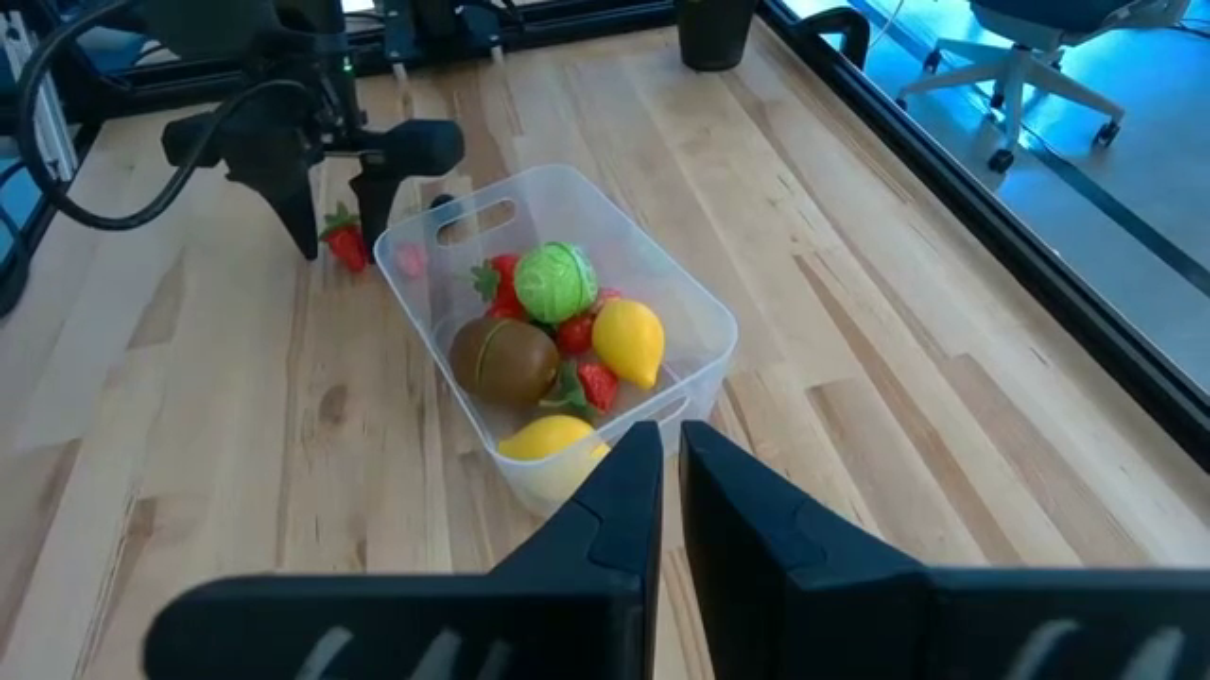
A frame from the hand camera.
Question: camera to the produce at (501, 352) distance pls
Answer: ~0.353 m

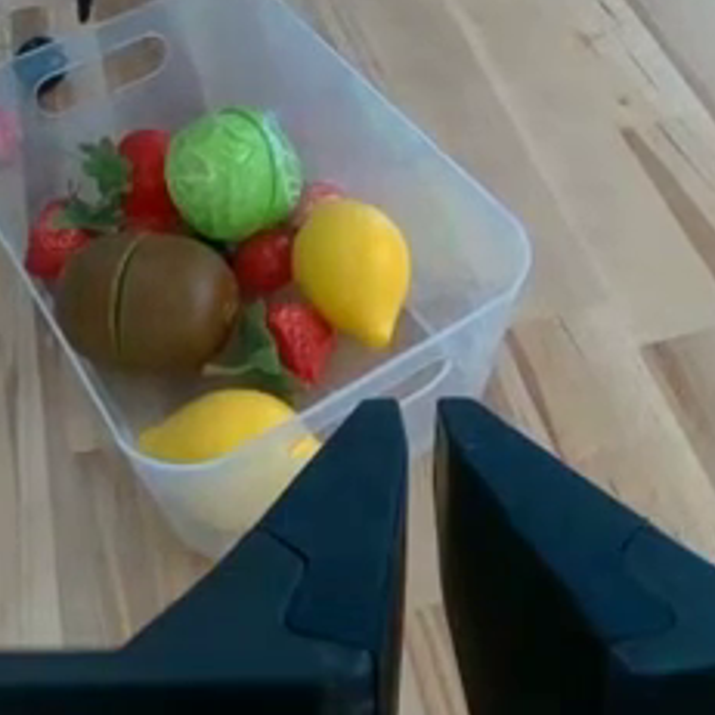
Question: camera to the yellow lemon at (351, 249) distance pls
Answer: ~0.329 m

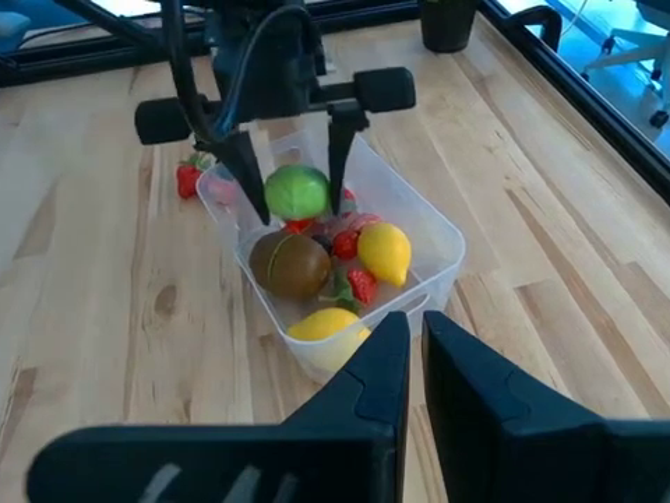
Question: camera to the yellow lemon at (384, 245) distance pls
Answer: ~0.329 m

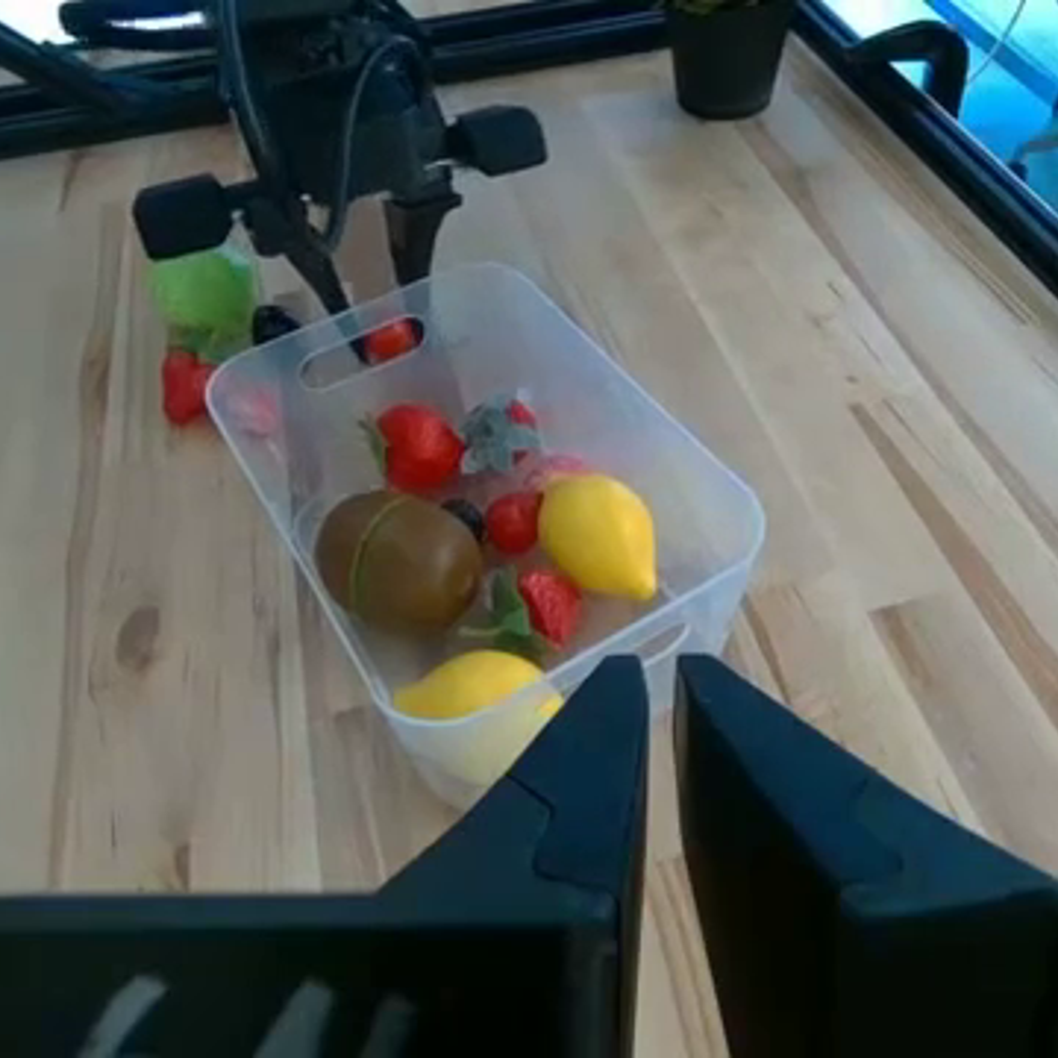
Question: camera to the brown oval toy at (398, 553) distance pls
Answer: ~0.355 m

